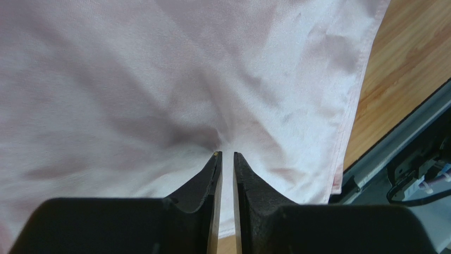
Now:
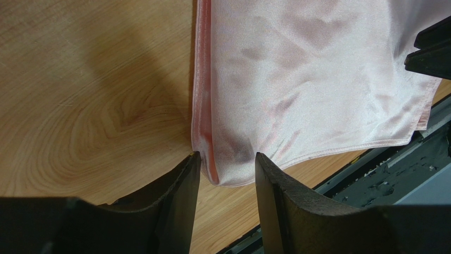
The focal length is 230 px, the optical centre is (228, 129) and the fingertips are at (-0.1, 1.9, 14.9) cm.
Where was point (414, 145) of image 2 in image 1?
[352, 196]
